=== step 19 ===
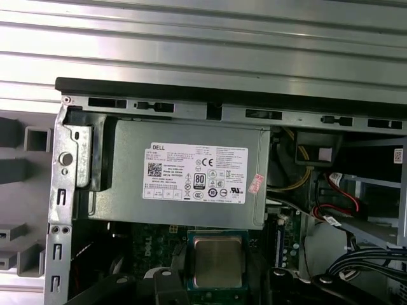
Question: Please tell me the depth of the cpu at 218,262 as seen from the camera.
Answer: 15.1 cm

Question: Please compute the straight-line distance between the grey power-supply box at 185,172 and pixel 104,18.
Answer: 28.0 cm

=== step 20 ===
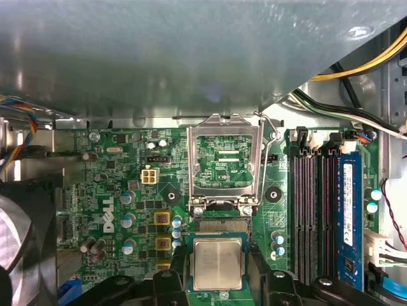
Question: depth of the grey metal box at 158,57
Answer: 7.2 cm

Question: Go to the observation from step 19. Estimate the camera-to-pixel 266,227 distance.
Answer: 33.1 cm

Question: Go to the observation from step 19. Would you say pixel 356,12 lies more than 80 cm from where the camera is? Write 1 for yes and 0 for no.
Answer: 0

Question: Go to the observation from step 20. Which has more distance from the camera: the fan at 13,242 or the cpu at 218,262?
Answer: the cpu

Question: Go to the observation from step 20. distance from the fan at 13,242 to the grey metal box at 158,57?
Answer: 11.1 cm

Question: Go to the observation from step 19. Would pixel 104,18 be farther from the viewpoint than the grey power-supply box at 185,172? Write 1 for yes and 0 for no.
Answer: 1

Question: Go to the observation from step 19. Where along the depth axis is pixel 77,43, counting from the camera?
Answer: 34.1 cm

